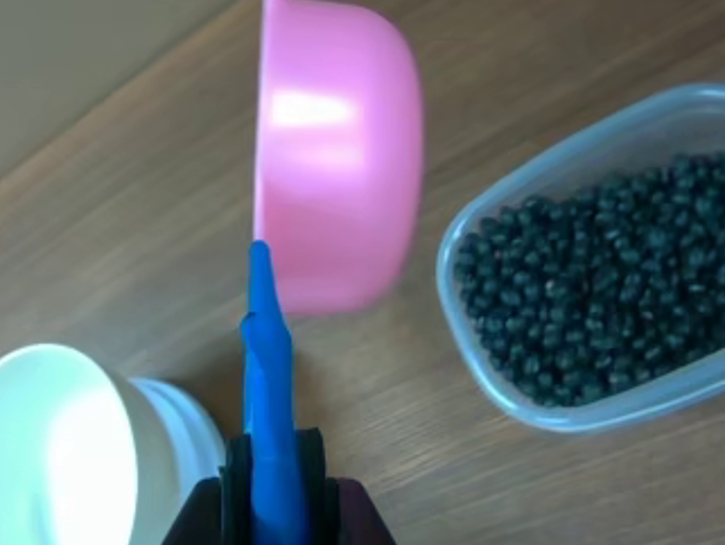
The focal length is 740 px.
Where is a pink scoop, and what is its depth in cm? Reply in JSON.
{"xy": [339, 111], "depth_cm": 15.9}
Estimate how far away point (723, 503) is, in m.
0.32
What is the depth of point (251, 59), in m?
0.55
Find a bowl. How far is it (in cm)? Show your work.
Location: (701, 116)
Opposite edges: (588, 127), (720, 390)
Span in the image = √((720 − 588)² + (390 − 127)²) = 294 px
True span ≈ 12.2 cm
Distance from the camera = focal length × true span / span in the image = 740 × 12.2 / 294 = 30.7 cm
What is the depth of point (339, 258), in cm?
16.3
